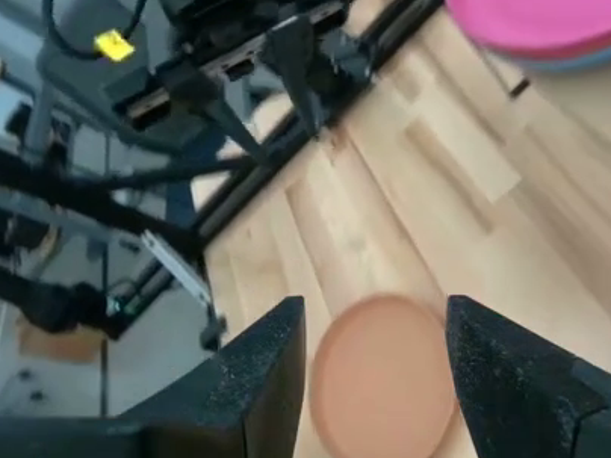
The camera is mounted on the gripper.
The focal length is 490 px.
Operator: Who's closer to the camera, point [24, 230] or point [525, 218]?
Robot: point [525, 218]
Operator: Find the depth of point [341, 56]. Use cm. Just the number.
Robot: 71.5
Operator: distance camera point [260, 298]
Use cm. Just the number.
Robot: 71.2
